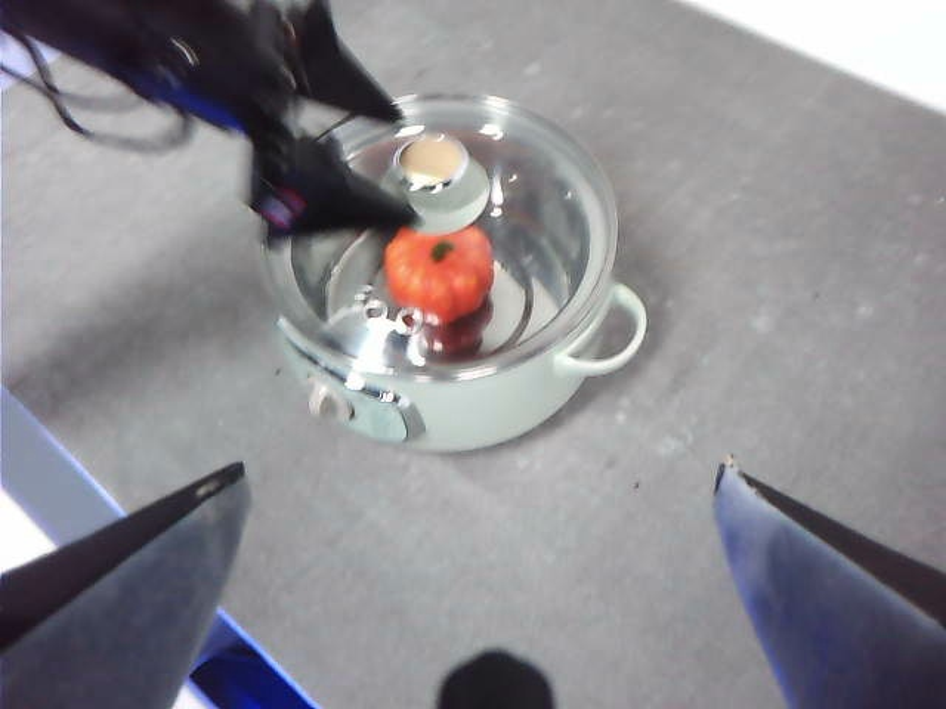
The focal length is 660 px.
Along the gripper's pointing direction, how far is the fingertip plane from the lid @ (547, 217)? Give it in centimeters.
40.3 centimeters
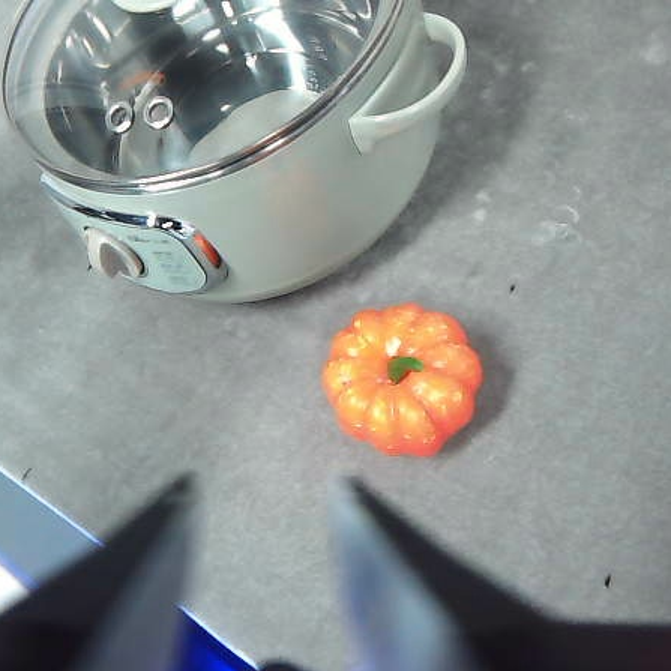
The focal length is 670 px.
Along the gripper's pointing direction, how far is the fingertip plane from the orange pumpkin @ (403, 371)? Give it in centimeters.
20.5 centimeters
